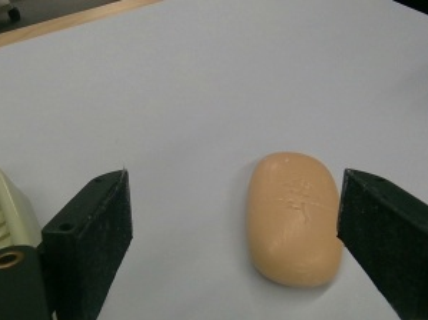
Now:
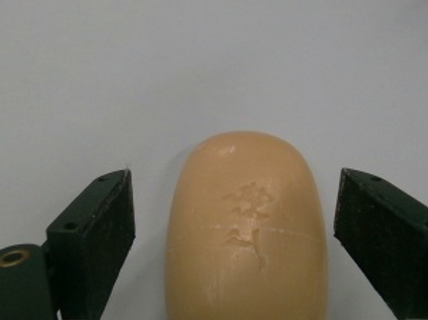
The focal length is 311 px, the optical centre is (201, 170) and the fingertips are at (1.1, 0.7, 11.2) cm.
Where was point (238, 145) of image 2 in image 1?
[289, 158]
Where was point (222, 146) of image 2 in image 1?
[277, 160]
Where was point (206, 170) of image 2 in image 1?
[268, 173]
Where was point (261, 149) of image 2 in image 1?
[302, 162]
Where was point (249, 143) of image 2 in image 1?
[295, 158]
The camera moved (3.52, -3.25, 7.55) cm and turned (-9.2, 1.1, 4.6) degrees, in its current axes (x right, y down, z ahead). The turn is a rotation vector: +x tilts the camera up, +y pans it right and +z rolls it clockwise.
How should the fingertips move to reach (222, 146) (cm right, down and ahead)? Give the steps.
Match in image 1: (277, 160)
Lens distortion: small
Corrected for the turn = (277, 160) rotated by (9.2, -1.1, -4.6) degrees = (269, 104)
Disparity in x = 269 - 222 = 47 px
Pixels from centre = 269 - 201 = 68 px
Depth = (focal length · move right - pixels from centre · move ahead) / disparity = (311 · 3.52 - 68 · 7.55) / 47 = (1094.72 - 513.4) / 47 = 581.32 / 47 = 12.4 cm
Right of the camera = (x - centre x) · depth / focal length = (222 - 201) · 12.4 / 311 = 0.8 cm
Down from the camera = (y - centre y) · depth / focal length = (146 - 170) · 12.4 / 311 = -1.0 cm
From the fingertips = (right, down, depth) - fingertips = (0.8, -1.0, 12.4) - (1.1, 0.7, 11.2) = (-0.3, -1.7, 1.2) cm
Between the fingers? no
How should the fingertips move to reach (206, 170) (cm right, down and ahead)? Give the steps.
Match in image 1: (268, 173)
Lens distortion: small
Corrected for the turn = (268, 173) rotated by (9.2, -1.1, -4.6) degrees = (261, 118)
Disparity in x = 261 - 206 = 55 px
Pixels from centre = 261 - 201 = 60 px
Depth = (focal length · move right - pixels from centre · move ahead) / disparity = (311 · 3.52 - 60 · 7.55) / 55 = (1094.72 - 453) / 55 = 641.72 / 55 = 11.7 cm
Right of the camera = (x - centre x) · depth / focal length = (206 - 201) · 11.7 / 311 = 0.2 cm
Down from the camera = (y - centre y) · depth / focal length = (170 - 170) · 11.7 / 311 = 0.0 cm
From the fingertips = (right, down, depth) - fingertips = (0.2, 0.0, 11.7) - (1.1, 0.7, 11.2) = (-0.9, -0.7, 0.5) cm
Between the fingers? maybe
